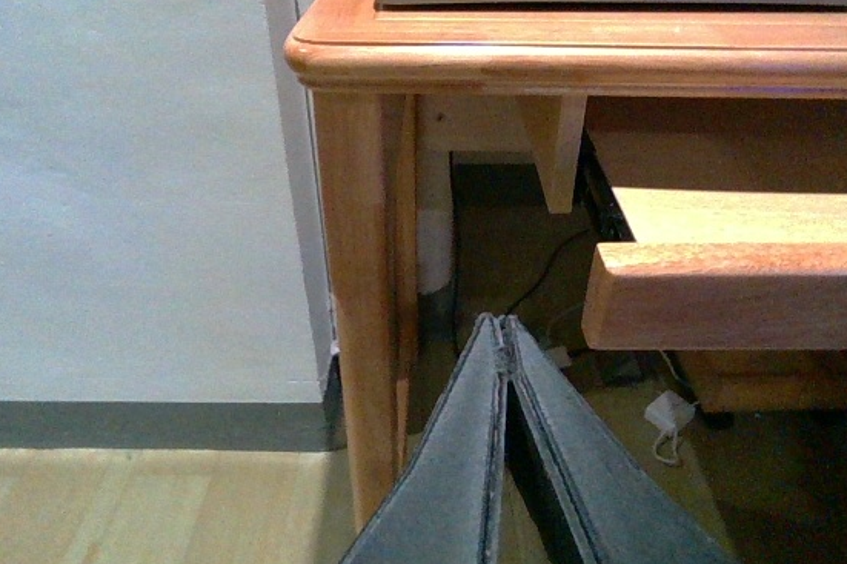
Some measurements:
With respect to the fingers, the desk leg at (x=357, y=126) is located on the left.
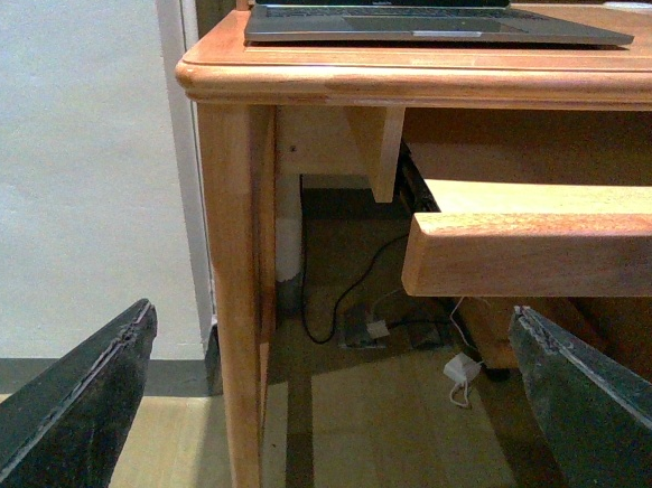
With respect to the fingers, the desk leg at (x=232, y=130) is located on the left.
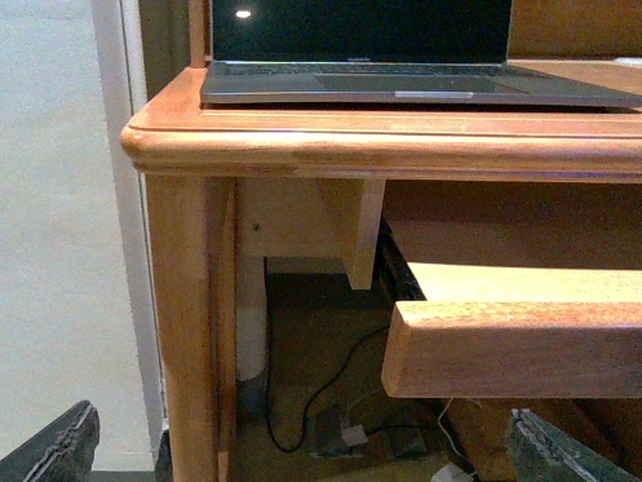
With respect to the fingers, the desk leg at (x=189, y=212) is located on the left.
